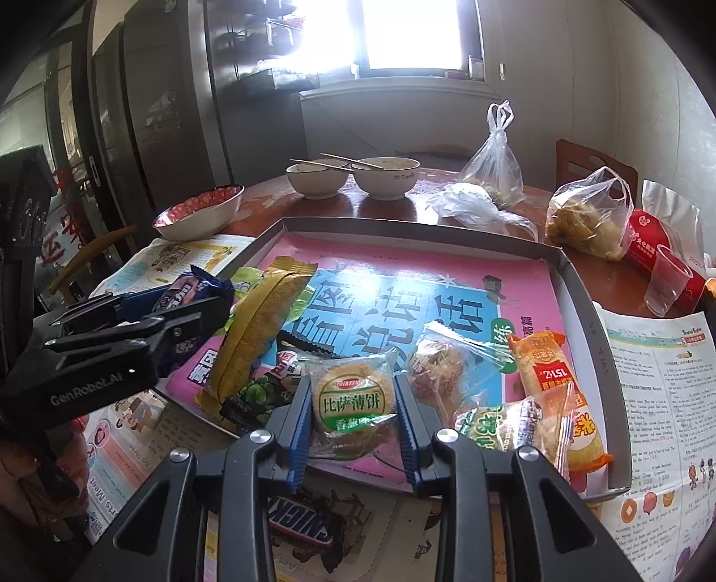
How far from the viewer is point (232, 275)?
231 millimetres

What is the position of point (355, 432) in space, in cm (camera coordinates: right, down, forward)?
(0.0, 4.2, 9.2)

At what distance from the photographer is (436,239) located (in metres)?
0.256

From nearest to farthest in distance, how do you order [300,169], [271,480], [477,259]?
[271,480]
[477,259]
[300,169]

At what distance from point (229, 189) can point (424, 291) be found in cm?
42.0

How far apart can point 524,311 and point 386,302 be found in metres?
0.115

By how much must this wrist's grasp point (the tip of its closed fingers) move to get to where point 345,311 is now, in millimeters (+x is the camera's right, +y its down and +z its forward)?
(-9, -38, 83)

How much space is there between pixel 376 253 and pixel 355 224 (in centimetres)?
3.9

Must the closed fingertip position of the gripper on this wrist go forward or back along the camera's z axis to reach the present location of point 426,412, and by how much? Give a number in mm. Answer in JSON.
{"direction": "back", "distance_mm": 38}

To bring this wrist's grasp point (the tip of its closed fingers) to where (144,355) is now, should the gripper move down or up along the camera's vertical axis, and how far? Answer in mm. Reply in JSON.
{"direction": "up", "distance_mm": 21}

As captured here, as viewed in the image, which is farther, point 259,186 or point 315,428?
point 259,186

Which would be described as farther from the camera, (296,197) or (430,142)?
(430,142)

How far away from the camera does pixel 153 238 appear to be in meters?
1.028

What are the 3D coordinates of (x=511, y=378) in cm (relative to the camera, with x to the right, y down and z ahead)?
(10.0, 4.2, 15.3)

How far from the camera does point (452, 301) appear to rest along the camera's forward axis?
210 millimetres

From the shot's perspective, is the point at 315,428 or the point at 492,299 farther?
the point at 492,299

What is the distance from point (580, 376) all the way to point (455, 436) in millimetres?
144

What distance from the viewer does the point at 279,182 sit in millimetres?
587

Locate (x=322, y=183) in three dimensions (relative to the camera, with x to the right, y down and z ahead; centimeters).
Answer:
(-5.4, -21.2, 41.4)

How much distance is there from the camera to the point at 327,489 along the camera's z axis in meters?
0.125

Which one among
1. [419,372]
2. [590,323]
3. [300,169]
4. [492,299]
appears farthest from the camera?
[300,169]

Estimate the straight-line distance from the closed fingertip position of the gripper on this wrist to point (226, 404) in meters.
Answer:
0.074

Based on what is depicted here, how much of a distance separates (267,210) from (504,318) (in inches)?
16.25

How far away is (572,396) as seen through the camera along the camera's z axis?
9.5 centimetres

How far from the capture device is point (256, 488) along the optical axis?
0.180 ft

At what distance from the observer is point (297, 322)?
208 mm

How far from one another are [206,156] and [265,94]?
0.306 m
